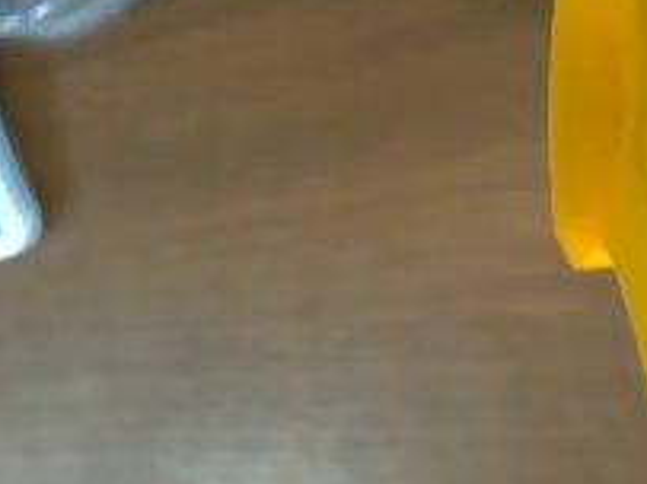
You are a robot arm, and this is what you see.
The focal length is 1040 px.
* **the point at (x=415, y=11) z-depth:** 25 centimeters
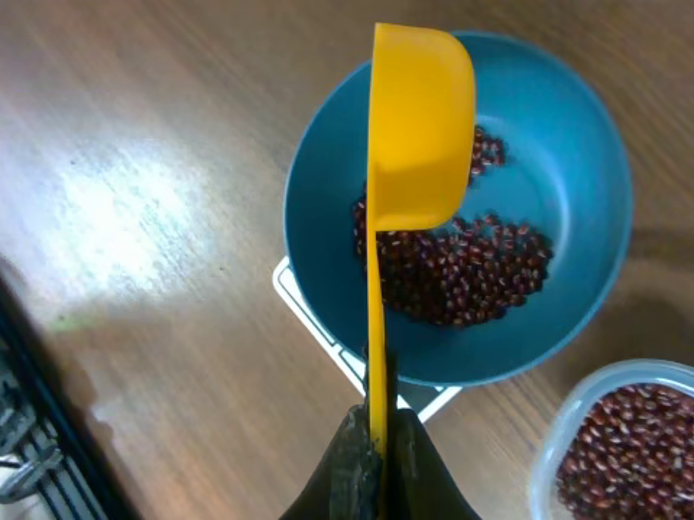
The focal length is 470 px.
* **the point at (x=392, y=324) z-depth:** 28 centimeters
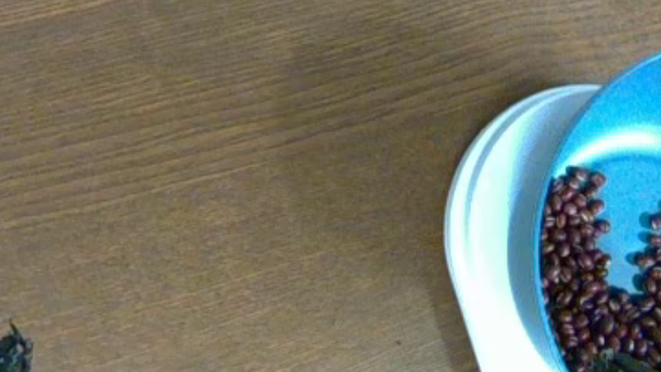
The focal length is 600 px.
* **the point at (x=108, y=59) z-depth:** 30 centimeters
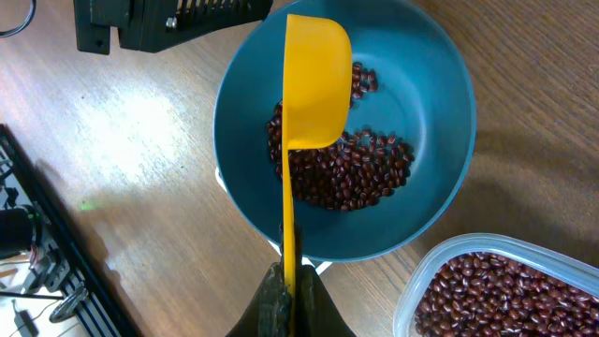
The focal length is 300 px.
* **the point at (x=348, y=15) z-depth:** 20 centimeters
